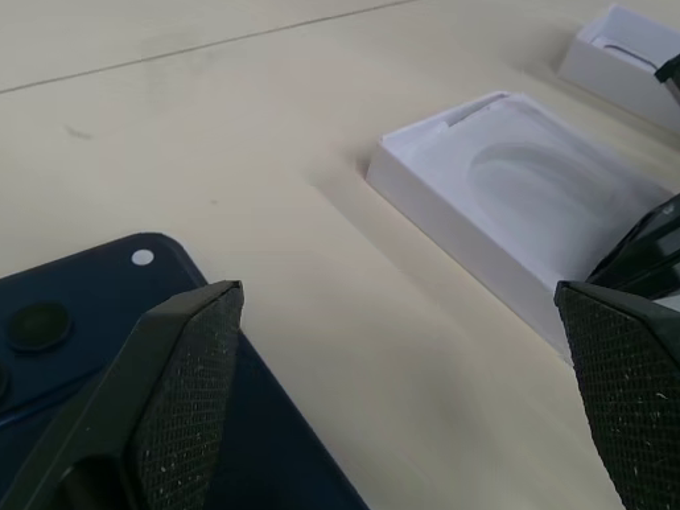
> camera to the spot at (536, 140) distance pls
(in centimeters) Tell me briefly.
Seen from the camera, the spot at (536, 140) lies at a depth of 24 centimeters.
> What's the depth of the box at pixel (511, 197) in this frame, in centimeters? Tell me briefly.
Looking through the camera, the box at pixel (511, 197) is about 22 centimeters away.
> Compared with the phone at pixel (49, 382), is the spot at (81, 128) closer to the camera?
No
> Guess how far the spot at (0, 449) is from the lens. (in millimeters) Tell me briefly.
In this image, the depth of the spot at (0, 449) is roughly 117 millimeters.
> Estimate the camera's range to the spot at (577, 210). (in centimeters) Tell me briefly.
Along the camera's viewing axis, the spot at (577, 210) is 22 centimeters out.
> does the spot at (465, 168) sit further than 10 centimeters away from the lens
Yes
